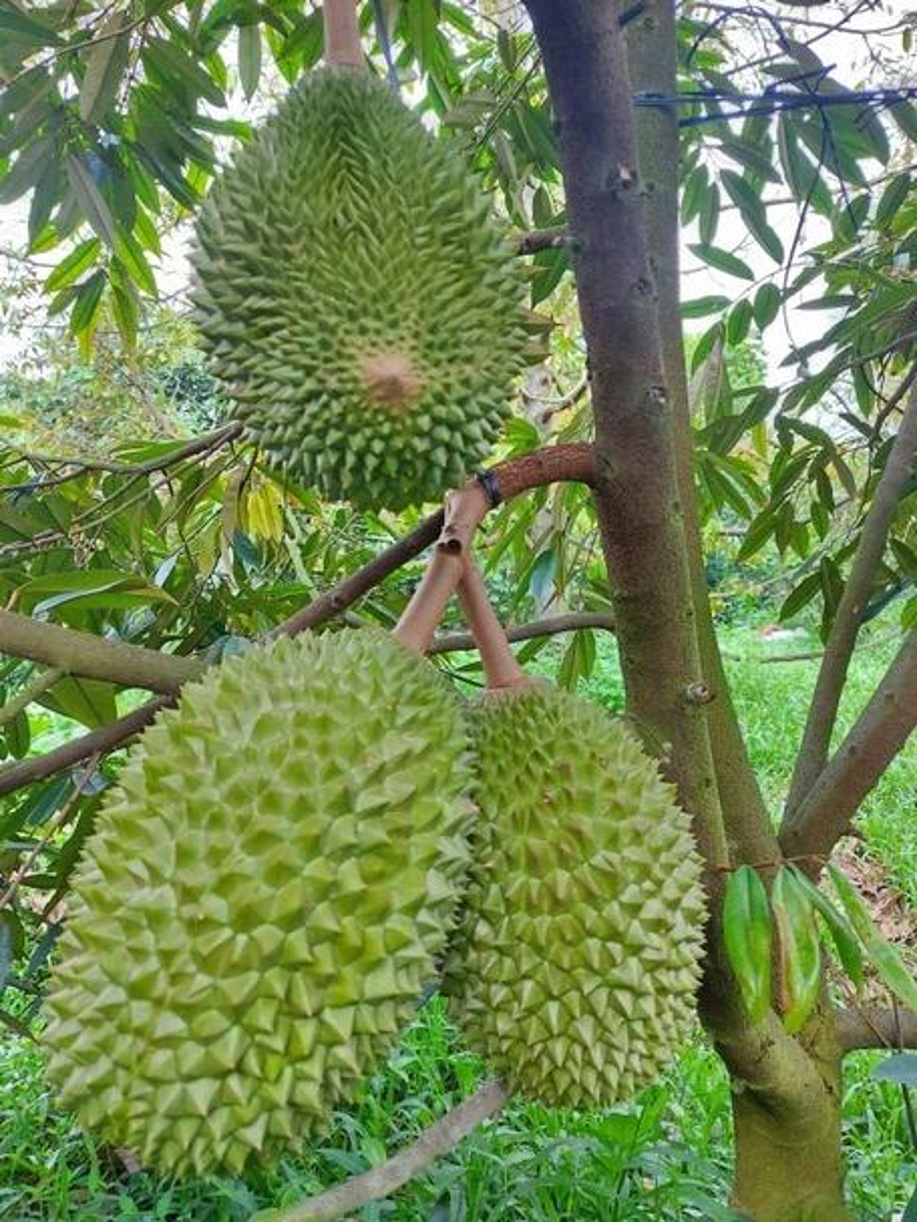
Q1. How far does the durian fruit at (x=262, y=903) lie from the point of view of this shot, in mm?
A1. Approximately 826 mm

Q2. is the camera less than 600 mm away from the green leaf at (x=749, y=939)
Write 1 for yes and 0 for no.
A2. 0

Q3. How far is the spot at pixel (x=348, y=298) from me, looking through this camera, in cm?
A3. Approximately 91.8 cm

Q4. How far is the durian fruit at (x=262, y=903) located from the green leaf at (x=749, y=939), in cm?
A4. Approximately 28.1 cm

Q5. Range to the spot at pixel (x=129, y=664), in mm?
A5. Approximately 983 mm

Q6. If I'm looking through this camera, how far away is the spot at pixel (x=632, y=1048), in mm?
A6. Approximately 929 mm

